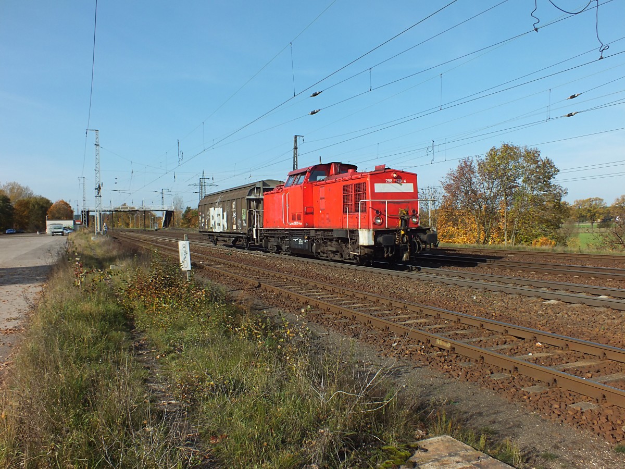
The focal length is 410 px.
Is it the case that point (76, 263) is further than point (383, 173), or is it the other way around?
point (383, 173)

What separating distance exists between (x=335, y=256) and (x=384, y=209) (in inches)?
121

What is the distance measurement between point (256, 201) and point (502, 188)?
20.5 meters

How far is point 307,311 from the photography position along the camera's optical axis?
8.84 m

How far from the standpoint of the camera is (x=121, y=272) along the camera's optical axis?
1282 centimetres

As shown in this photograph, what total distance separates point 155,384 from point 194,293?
4.06 meters

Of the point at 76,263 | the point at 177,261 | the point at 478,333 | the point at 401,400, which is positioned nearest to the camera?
the point at 401,400

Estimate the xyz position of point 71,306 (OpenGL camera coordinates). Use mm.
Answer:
(-4463, -1324, -7609)

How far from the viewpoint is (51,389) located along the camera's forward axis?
380 cm

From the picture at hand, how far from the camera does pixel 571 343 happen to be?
575 centimetres

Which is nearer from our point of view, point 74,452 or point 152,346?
point 74,452

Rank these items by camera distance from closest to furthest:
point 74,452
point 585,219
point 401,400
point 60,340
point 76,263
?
1. point 74,452
2. point 401,400
3. point 60,340
4. point 76,263
5. point 585,219

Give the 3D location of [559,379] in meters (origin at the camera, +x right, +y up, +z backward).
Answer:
(2.77, -1.63, -4.62)

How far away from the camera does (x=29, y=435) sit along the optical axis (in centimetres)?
297

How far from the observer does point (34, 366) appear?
14.6 feet

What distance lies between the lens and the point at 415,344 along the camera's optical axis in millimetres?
6348

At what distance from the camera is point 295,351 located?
532cm

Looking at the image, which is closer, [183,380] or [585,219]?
[183,380]

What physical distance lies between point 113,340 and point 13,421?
3.21 m

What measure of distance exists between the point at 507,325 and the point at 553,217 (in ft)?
96.3

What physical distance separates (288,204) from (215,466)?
15.5m

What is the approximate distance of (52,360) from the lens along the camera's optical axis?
4.54 m

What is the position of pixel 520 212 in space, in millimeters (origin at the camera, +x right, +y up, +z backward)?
(16090, 1676, -31906)
